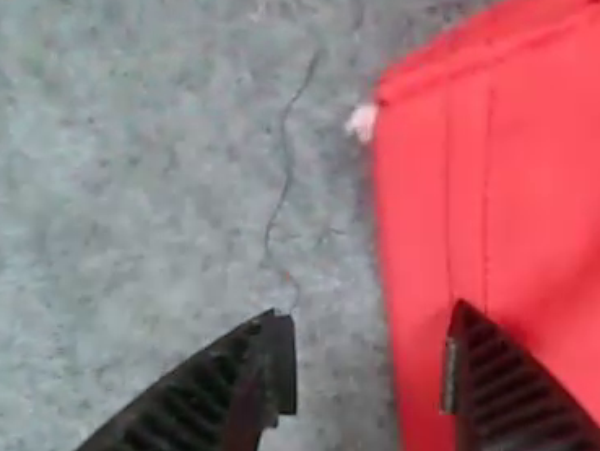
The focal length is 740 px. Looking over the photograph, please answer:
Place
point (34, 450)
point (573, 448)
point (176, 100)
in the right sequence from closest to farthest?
point (573, 448) → point (176, 100) → point (34, 450)

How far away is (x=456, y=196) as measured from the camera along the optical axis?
0.376ft

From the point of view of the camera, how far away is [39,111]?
117 mm

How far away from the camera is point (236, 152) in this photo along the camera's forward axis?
0.119 meters

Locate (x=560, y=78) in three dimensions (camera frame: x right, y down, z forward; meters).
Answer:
(0.038, -0.021, 0.106)

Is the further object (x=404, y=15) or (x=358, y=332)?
(x=358, y=332)

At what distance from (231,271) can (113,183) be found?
0.081ft

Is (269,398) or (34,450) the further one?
(34,450)

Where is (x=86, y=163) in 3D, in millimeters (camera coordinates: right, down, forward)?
(-34, -10, 121)

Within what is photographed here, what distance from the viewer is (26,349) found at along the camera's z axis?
5.37 inches

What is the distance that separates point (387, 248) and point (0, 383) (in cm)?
7.6

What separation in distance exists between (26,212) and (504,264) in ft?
0.260

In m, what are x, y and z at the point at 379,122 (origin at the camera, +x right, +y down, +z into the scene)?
(0.012, -0.016, 0.112)

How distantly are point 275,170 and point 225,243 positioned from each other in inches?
0.64

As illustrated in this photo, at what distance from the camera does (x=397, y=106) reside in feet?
0.363

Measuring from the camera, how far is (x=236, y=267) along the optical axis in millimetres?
129

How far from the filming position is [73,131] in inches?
4.67

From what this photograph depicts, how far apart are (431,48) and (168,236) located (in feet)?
0.175

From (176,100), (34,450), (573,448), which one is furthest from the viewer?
(34,450)

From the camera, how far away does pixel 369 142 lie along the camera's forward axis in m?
0.117

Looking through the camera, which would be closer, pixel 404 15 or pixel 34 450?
pixel 404 15

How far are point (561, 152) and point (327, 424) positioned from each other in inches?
2.68

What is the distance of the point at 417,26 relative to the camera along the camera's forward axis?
0.358 ft
